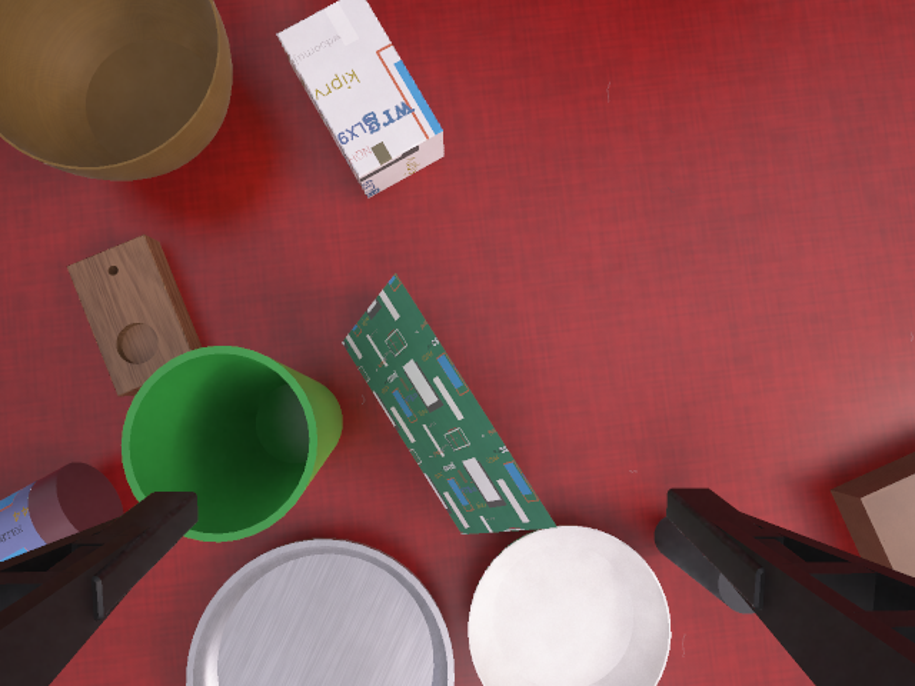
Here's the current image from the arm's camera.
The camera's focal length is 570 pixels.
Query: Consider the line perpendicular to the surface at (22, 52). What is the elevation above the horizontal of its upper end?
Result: About 20 deg.
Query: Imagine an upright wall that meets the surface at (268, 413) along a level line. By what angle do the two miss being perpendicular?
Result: About 0 deg.
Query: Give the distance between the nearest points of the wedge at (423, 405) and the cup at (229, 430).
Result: About 1.9 cm.
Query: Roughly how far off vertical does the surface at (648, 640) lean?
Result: About 46 deg.
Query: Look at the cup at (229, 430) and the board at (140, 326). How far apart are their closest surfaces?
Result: About 3.3 cm.
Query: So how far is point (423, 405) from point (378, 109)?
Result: About 15.6 cm.
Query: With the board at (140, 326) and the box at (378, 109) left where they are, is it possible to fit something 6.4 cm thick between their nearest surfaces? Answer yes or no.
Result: Yes.
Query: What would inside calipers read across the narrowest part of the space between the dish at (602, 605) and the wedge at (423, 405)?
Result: About 1.4 cm.
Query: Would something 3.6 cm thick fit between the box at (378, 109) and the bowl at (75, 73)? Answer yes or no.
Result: No.
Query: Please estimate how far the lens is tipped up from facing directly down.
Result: About 4 deg.
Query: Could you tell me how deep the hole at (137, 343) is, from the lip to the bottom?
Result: About 0.6 cm.
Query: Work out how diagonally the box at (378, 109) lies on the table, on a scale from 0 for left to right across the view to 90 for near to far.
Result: About 60 deg.
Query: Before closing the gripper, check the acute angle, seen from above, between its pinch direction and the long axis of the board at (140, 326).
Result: About 67 deg.
